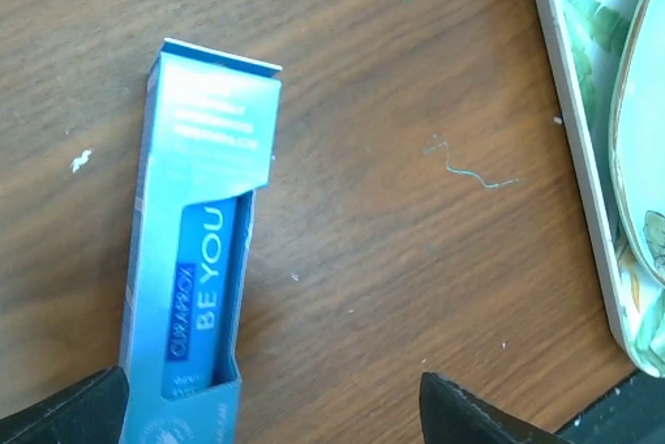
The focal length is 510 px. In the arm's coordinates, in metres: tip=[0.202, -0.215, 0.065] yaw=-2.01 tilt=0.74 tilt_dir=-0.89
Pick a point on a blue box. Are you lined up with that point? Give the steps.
Blue box: pixel (210, 101)
Going straight down, the gripper lands at: (248, 360)
Offset right in the image ≈ -0.012 m
Offset up in the image ≈ 0.080 m
Image right, in the arm's axes = (cos(yaw), sin(yaw)) = (cos(-2.01), sin(-2.01)) = (-0.425, -0.905)
Image up, in the arm's axes = (-sin(yaw), cos(yaw)) = (0.905, -0.425)
Move = offset right * image right + offset up * image up = -0.012 * (-0.425, -0.905) + 0.080 * (0.905, -0.425) = (0.078, -0.023) m
New position = tip + move = (0.202, -0.215) + (0.078, -0.023) = (0.280, -0.238) m
Distance to move = sqrt(0.078^2 + (-0.023)^2) = 0.081 m
Lined up (within 0.02 m)? 0.081 >= 0.02, so no
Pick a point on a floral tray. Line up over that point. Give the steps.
Floral tray: pixel (660, 327)
Going straight down, the gripper lands at: (248, 360)
Offset right in the image ≈ 0.263 m
Offset up in the image ≈ -0.018 m (as if seen from straight overhead; perspective puts the point's pixel above the landing spot)
Image right, in the arm's axes = (cos(yaw), sin(yaw)) = (cos(-2.01), sin(-2.01)) = (-0.425, -0.905)
Image up, in the arm's axes = (-sin(yaw), cos(yaw)) = (0.905, -0.425)
Move = offset right * image right + offset up * image up = 0.263 * (-0.425, -0.905) + (-0.018) * (0.905, -0.425) = (-0.128, -0.230) m
New position = tip + move = (0.202, -0.215) + (-0.128, -0.230) = (0.074, -0.445) m
Distance to move = sqrt((-0.128)^2 + (-0.230)^2) = 0.263 m
Lined up already (within 0.02 m)? 0.263 >= 0.02, so no
